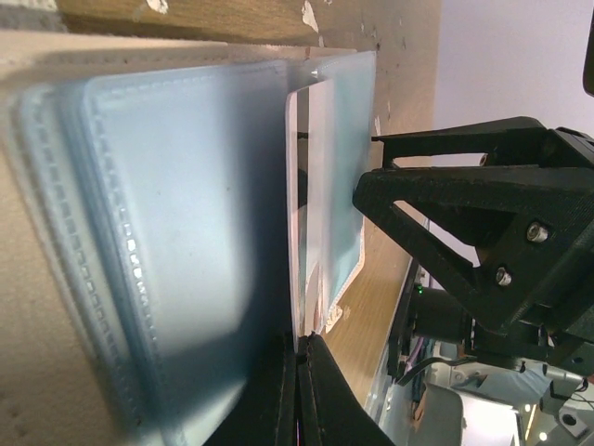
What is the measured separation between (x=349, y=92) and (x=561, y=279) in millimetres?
95

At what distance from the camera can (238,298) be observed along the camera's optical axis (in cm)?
7.9

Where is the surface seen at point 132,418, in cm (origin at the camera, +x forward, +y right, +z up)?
(6.1, -2.7, -3.2)

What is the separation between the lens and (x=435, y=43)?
49.6cm

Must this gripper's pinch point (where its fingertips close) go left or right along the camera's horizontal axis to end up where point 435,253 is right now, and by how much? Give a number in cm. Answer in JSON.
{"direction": "right", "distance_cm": 5.4}

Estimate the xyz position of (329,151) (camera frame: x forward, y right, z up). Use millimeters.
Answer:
(106, 10, 22)

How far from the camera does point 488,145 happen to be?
16.3 cm

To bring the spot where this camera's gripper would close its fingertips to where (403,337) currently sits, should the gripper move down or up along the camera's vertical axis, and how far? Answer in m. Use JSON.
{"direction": "down", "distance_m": 0.089}

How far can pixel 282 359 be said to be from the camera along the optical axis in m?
0.078

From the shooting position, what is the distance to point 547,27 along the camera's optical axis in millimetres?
520

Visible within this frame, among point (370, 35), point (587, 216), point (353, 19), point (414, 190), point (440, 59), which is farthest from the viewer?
point (440, 59)

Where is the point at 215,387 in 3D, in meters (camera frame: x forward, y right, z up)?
(0.076, -0.017, -0.034)

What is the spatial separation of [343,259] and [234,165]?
0.259 feet

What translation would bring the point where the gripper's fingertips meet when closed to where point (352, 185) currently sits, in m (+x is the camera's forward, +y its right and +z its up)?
(0.044, 0.021, 0.050)

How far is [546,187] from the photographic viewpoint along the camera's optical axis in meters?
0.113

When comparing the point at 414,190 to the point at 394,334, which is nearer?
the point at 414,190

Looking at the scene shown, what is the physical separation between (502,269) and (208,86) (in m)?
0.123

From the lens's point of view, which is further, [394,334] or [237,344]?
[394,334]

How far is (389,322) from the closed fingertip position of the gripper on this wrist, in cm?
29.2

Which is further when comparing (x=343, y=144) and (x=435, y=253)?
(x=435, y=253)

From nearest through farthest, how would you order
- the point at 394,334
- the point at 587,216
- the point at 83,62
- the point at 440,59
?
the point at 83,62
the point at 587,216
the point at 394,334
the point at 440,59

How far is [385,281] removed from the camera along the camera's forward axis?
31.1 centimetres

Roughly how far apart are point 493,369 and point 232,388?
1.354 feet

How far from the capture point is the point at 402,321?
0.392 metres

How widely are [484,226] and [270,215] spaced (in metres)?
0.124

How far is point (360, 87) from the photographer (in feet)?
0.429

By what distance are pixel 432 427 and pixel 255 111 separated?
1079mm
